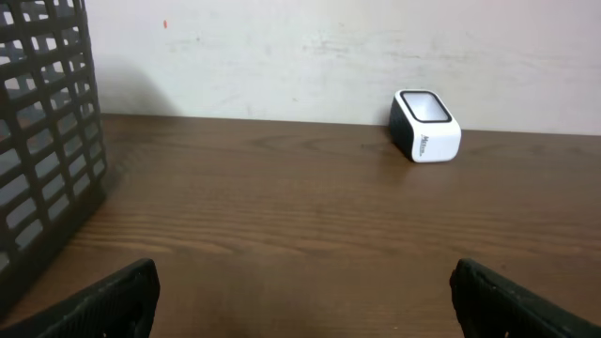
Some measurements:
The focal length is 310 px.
i need the depth for pixel [124, 101]
about 57.8 centimetres
Depth to pixel [445, 318], please.
about 26.7 centimetres
depth of pixel [231, 126]
about 57.1 centimetres
Compute the depth of pixel [98, 84] in camera coordinates.
about 56.0 centimetres
How much distance separates the camera from pixel [61, 127]?
about 28.0 centimetres
I want to know how far pixel [9, 109] is from the camera.
about 21.7 centimetres
How much distance separates the camera from pixel [67, 117]?
about 28.9 centimetres
